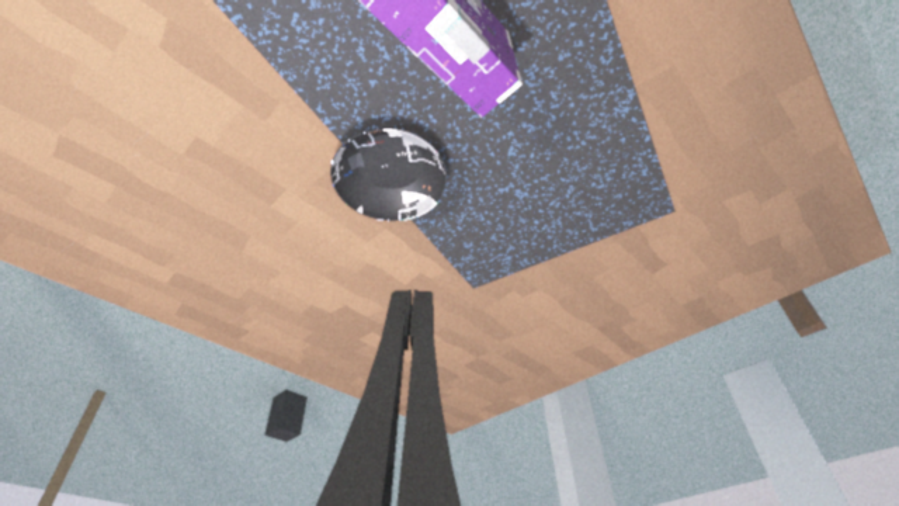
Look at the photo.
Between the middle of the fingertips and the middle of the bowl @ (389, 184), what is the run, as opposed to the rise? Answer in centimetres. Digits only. 22
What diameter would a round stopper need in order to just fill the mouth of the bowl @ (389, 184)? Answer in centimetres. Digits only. 12
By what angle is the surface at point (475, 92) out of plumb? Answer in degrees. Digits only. 90
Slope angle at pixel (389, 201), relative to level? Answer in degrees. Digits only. 44
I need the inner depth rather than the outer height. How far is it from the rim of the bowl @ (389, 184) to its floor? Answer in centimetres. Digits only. 3
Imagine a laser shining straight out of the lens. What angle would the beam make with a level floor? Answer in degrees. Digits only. 43
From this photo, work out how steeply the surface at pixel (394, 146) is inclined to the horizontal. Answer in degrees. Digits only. 0
